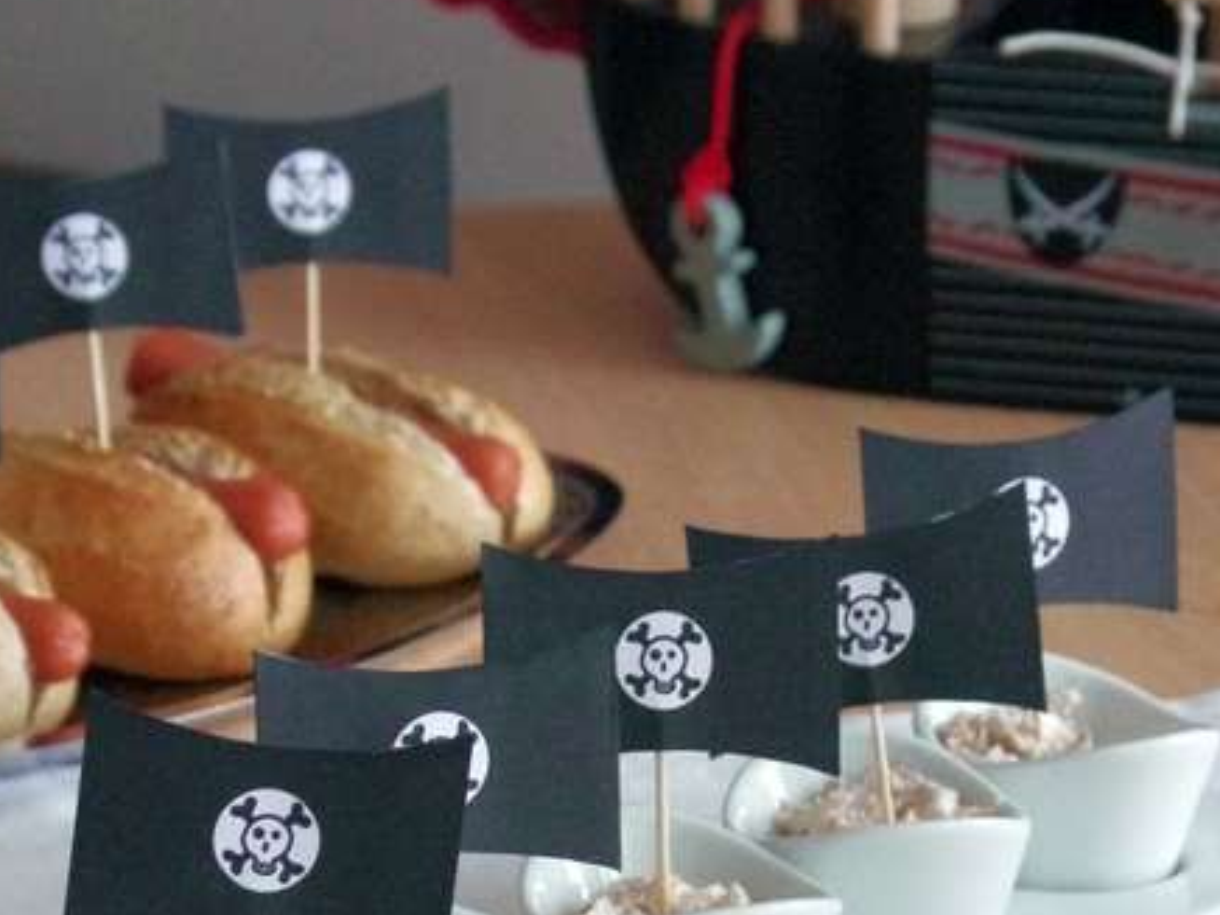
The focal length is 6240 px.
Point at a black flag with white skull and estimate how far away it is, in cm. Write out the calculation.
Location: (264, 840)
Edges: (76, 821), (457, 863)
Span in pixels = √((457 − 76)² + (863 − 821)²) = 383 px
True span ≈ 6.1 cm
Distance = focal length × true span ÷ span in pixels = 6240 × 6.1 ÷ 383 = 99.4 cm
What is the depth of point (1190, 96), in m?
1.520
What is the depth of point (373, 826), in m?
0.998
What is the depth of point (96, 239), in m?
1.385
